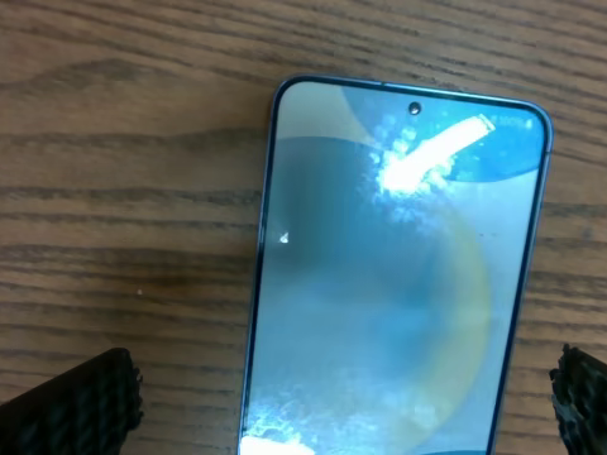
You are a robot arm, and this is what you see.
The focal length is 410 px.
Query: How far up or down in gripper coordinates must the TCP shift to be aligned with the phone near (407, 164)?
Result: Up 1.5 inches.
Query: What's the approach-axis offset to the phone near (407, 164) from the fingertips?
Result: 1.4 inches.
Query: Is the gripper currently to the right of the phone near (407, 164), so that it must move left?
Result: No.
